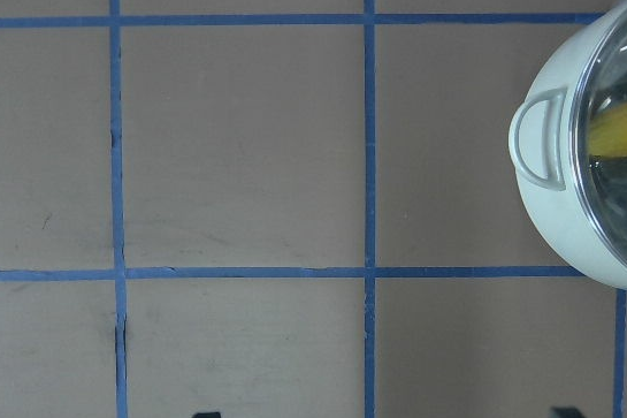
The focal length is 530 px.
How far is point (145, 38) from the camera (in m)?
0.50
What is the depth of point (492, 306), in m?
0.51
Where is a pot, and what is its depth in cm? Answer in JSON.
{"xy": [608, 124], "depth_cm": 42.3}
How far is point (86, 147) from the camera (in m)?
0.51
